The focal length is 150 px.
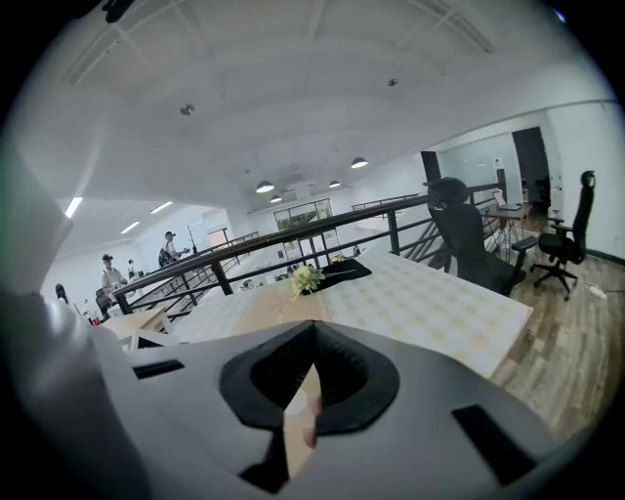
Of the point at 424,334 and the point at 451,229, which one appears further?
the point at 451,229

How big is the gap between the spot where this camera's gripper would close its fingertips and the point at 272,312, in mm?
503

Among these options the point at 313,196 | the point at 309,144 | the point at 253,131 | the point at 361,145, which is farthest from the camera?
the point at 313,196

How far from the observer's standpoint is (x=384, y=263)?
27.87 inches

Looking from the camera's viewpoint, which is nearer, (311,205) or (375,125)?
(375,125)

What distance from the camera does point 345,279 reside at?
65.3 centimetres

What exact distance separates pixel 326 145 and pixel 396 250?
4866 millimetres

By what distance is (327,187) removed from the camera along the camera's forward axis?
6.130m

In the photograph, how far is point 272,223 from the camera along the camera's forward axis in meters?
6.272

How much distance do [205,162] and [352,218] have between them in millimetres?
4307

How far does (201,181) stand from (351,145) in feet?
16.392

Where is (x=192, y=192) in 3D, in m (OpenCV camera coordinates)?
(-2.878, -1.293, 2.767)

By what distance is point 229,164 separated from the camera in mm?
3816

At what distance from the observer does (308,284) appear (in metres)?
0.607

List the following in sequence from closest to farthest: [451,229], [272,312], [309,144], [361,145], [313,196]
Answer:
[272,312] → [451,229] → [309,144] → [361,145] → [313,196]

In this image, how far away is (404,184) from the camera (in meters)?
4.324

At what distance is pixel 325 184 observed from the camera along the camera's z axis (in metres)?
6.073

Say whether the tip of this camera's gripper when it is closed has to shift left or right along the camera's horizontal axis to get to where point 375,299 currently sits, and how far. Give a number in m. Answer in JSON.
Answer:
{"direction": "right", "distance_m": 0.211}

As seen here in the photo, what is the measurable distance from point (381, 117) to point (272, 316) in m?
5.392

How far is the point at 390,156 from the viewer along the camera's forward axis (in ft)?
13.599

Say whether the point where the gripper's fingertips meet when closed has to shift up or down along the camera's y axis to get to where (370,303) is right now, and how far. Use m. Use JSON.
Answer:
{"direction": "down", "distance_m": 0.131}

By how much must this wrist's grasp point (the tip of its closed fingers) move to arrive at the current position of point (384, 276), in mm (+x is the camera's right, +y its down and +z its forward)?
(300, 71, 481)

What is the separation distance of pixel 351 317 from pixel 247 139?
4.425 metres

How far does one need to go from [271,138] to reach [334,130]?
6.111 feet

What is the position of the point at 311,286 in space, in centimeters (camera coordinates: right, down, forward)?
(-1.8, 16.3, 60.5)

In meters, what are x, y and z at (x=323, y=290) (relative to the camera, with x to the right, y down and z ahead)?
(0.036, 0.184, 0.618)

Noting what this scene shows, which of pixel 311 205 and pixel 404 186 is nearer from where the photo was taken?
pixel 404 186
